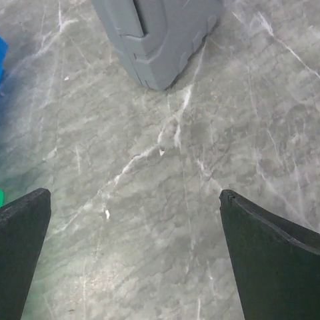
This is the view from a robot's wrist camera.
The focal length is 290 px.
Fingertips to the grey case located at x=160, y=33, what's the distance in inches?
5.0 inches

